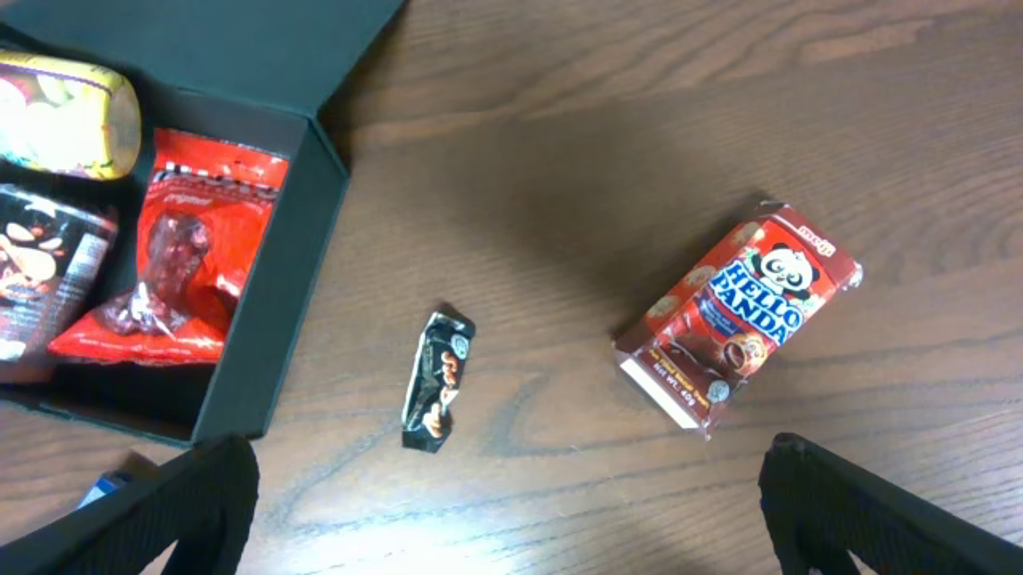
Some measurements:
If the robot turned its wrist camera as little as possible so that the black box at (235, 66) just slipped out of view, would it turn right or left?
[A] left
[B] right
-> B
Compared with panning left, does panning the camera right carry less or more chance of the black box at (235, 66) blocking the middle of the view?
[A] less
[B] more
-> A
